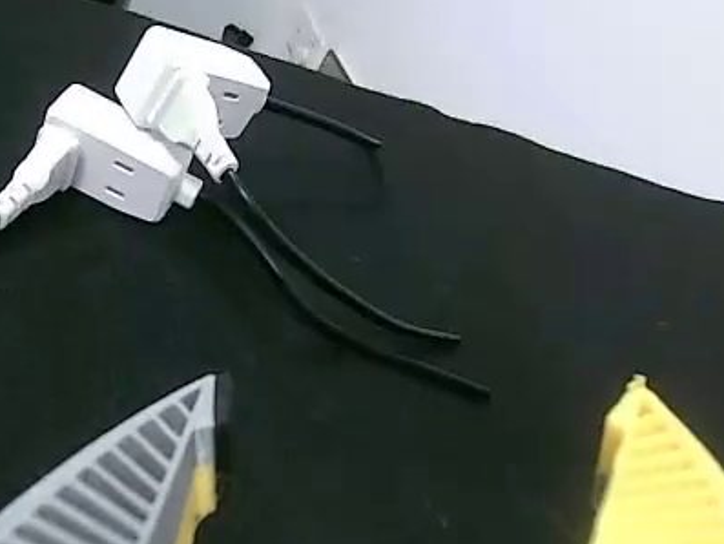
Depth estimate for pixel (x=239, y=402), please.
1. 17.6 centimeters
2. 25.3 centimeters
2.
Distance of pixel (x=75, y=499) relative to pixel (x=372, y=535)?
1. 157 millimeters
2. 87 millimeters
1.
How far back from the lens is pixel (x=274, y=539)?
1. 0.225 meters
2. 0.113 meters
1.
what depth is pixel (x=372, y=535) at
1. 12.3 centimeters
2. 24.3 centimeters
2.
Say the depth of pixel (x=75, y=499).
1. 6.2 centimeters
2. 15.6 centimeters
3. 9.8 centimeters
3.
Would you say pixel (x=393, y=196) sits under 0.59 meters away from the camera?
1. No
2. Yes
2.
